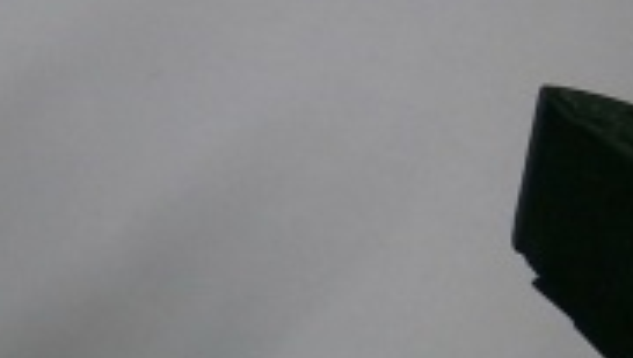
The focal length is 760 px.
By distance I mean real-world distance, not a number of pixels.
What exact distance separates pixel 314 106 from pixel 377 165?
2.6 centimetres

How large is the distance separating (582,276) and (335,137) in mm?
142

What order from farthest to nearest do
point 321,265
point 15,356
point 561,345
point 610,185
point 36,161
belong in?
point 561,345 > point 321,265 > point 36,161 > point 15,356 > point 610,185

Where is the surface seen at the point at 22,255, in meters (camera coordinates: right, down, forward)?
(-0.074, 0.020, 0.183)

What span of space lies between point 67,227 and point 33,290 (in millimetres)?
19

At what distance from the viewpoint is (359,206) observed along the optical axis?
0.749ft

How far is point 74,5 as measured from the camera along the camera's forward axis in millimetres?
218

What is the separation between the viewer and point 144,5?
0.228 meters

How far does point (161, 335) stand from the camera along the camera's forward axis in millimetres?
189

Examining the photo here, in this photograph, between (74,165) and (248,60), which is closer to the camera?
(74,165)

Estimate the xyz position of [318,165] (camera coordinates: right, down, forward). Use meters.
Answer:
(0.000, -0.004, 0.229)

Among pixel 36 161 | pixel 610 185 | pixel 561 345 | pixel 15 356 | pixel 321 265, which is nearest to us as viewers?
pixel 610 185

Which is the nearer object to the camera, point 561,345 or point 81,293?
point 81,293

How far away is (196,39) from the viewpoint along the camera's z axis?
0.230m

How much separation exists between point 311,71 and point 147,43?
0.173ft

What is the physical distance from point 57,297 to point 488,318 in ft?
0.399

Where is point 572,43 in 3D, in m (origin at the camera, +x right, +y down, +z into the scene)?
(0.090, -0.050, 0.293)

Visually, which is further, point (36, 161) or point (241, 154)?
point (241, 154)

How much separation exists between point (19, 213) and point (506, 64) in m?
0.174

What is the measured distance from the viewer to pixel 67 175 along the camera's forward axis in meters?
0.196

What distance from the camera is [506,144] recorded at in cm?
26.0

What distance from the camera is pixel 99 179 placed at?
0.199m

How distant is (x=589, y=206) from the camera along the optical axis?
0.311 ft
